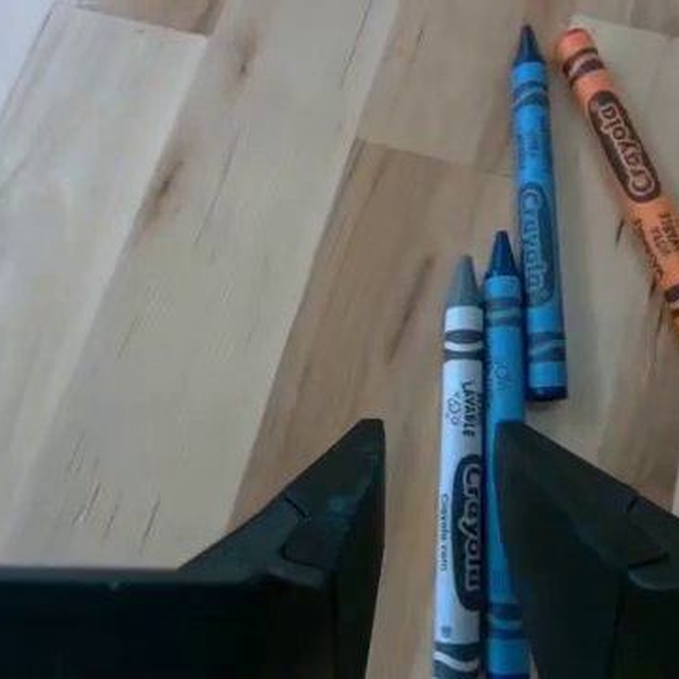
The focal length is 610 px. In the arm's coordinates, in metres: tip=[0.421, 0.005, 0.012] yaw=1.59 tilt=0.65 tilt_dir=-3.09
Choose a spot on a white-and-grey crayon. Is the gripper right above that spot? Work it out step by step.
White-and-grey crayon: pixel (459, 491)
Spot straight below the gripper: (443, 460)
Error right in the picture ≈ 0.003 m
Error up in the picture ≈ -0.006 m
Picture right, in the arm's axes = (cos(yaw), sin(yaw)) = (cos(1.59), sin(1.59)) = (-0.019, 1.000)
Picture up, in the arm's axes = (-sin(yaw), cos(yaw)) = (-1.000, -0.019)
Move = error right * picture right + error up * picture up = 0.003 * (-0.019, 1.000) + (-0.006) * (-1.000, -0.019) = (0.006, 0.003) m
Target = tip + move = (0.421, 0.005) + (0.006, 0.003) = (0.427, 0.008) m
Length of the move = sqrt(0.006^2 + 0.003^2) = 0.007 m
Lined up (within 0.02 m)? 0.007 < 0.02, so yes
